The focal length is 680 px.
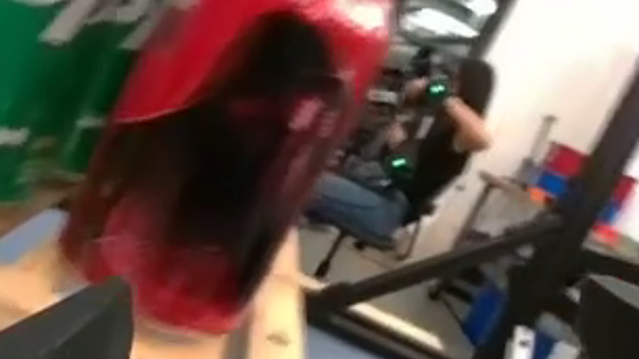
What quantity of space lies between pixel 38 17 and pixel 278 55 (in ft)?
0.246

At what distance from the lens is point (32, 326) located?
0.084 meters

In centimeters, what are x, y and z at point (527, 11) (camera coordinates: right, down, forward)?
(162.4, -131.7, 538.6)

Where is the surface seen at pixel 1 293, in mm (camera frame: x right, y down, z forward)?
(-88, 31, 182)

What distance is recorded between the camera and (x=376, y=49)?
194 mm

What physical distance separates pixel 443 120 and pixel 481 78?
276mm

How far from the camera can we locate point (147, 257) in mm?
188

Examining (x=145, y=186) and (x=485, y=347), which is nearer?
(x=145, y=186)

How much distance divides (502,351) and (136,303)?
2.277ft

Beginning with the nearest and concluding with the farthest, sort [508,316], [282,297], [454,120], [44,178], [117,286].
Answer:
1. [117,286]
2. [44,178]
3. [282,297]
4. [508,316]
5. [454,120]

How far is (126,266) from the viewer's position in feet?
0.618

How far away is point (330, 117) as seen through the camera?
192 mm

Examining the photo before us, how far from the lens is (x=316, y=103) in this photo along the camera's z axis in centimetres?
18.7

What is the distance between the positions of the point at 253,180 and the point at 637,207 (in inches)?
221.29

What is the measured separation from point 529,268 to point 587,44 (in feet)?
16.661

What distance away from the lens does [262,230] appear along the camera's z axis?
0.195 meters

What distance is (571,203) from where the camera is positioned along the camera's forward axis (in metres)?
0.788

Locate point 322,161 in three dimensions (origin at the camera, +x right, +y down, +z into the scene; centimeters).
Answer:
(0.1, -0.5, 20.0)

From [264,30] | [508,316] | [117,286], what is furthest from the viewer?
[508,316]

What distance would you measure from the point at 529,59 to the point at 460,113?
293.9 centimetres

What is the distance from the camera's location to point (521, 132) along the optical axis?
5472 mm

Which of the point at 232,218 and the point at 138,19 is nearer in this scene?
the point at 232,218

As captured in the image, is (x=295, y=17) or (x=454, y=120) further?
(x=454, y=120)
